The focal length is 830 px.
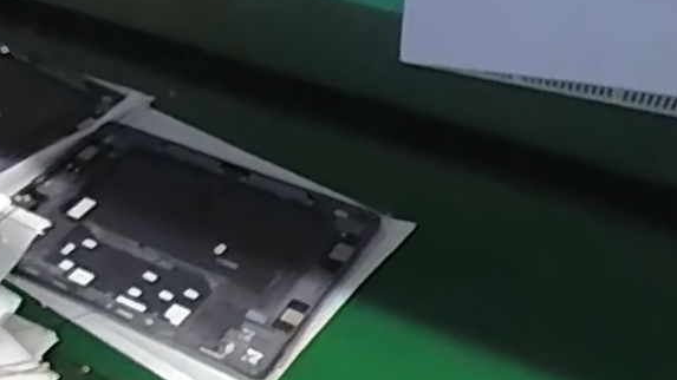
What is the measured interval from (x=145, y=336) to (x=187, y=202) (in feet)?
0.451

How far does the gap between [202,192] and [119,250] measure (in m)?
0.082

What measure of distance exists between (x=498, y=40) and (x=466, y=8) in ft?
0.098

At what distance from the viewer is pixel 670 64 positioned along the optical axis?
1.659 feet

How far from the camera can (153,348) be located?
52.3 cm

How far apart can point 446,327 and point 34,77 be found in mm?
470

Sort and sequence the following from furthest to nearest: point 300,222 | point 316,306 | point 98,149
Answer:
point 98,149 → point 300,222 → point 316,306

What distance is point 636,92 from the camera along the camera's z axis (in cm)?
52.7

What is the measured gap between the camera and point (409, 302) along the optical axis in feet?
1.808

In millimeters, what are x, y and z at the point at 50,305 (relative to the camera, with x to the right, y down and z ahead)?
(-191, 77, 554)

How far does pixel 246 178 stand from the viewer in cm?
63.8

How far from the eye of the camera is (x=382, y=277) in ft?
1.857

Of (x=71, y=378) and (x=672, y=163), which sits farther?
(x=672, y=163)

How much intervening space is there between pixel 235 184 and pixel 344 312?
0.500 ft

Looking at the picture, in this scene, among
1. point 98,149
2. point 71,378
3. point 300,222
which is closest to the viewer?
point 71,378

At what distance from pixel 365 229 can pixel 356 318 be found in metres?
0.082

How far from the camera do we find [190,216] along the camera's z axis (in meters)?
0.629

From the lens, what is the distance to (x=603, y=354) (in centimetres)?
52.3

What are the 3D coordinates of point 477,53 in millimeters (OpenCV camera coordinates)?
(94, -92, 567)

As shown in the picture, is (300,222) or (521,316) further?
(300,222)

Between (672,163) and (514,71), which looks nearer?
(514,71)

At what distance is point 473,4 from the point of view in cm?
55.3

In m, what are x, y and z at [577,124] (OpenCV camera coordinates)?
(0.193, -0.053, 0.675)
